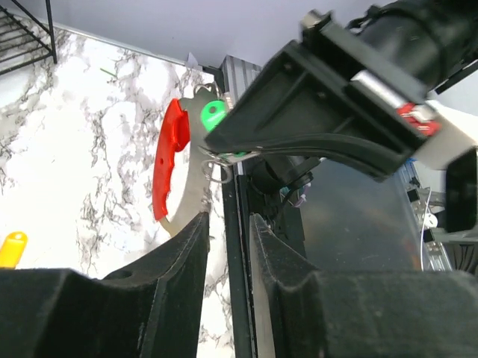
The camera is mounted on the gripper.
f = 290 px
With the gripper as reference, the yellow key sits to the left.
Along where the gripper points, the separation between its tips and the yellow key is 8.0 cm.
